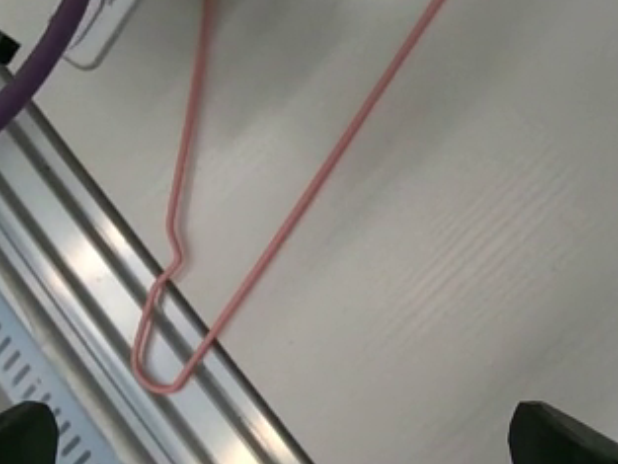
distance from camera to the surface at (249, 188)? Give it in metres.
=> roughly 0.410 m
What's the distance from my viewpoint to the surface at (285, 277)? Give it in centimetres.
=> roughly 40.0 cm
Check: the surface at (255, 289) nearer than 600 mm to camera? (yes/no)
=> yes
